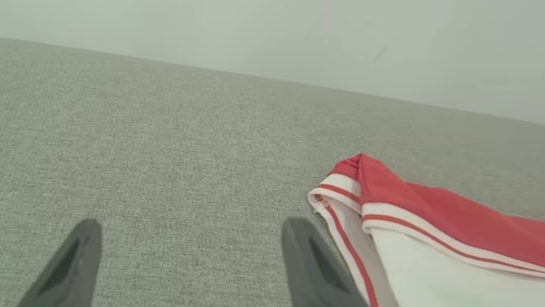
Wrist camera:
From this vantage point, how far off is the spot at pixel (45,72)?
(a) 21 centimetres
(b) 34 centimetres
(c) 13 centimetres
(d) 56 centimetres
b
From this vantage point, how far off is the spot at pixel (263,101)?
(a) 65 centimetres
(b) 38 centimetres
b
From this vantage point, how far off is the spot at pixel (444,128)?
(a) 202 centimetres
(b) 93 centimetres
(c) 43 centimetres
c
